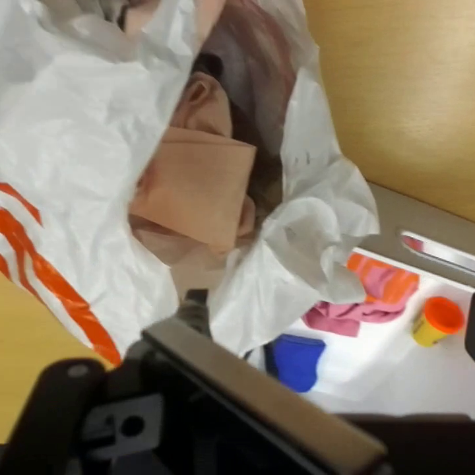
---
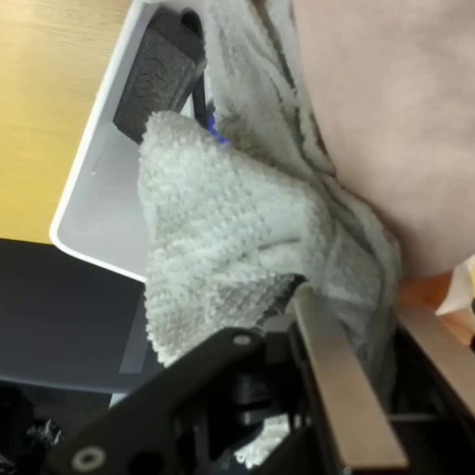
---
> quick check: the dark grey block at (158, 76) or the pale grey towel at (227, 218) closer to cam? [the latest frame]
Should be the pale grey towel.
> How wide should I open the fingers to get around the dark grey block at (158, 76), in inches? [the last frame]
The dark grey block at (158, 76): about 2 in.
